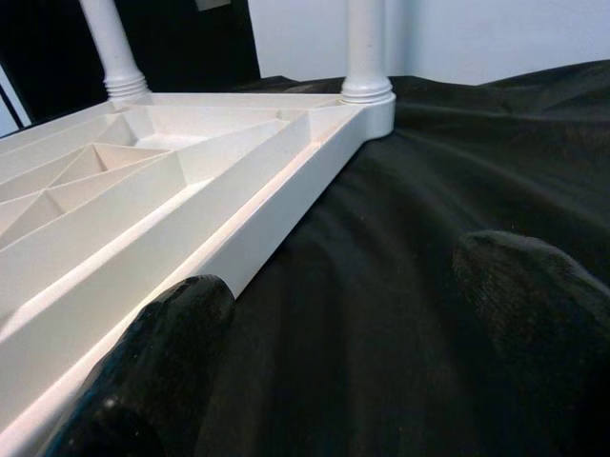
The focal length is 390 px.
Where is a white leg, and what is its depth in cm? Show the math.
Pixel: (124, 80)
Opposite edges: (98, 52), (128, 42)
Size in the image = √((128 - 98)² + (52 - 42)²) = 32 px
Physical size ≈ 3.3 cm
Depth = focal length × physical size / size in the image = 390 × 3.3 / 32 = 40.2 cm
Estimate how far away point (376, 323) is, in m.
0.180
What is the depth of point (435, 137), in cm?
37.4
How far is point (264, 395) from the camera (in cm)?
15.2
